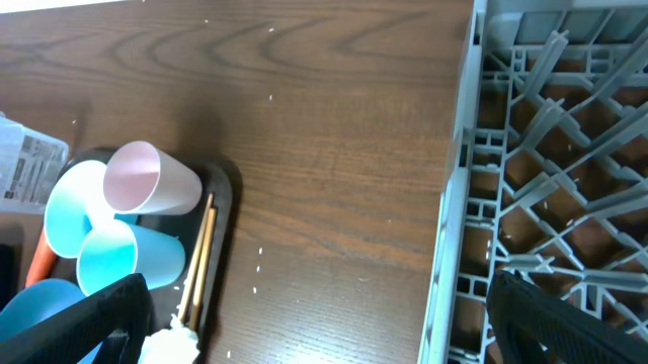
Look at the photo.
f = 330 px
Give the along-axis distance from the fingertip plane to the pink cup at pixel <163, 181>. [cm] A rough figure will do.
Close to 23 cm.

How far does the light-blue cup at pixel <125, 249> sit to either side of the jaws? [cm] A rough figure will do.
21 cm to the left, more or less.

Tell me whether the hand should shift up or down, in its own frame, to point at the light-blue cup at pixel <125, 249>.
Move the gripper down.

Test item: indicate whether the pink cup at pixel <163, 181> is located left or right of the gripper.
It's left for the pink cup at pixel <163, 181>.

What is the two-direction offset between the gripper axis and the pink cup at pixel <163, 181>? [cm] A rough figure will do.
Shift 16 cm to the left and 7 cm down.

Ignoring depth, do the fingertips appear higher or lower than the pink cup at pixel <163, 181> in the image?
The fingertips are lower in the image.

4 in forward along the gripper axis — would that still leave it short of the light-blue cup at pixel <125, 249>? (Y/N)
Y

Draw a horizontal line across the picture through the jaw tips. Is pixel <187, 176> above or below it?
Pixel <187, 176> appears above the jaw tips in the picture.

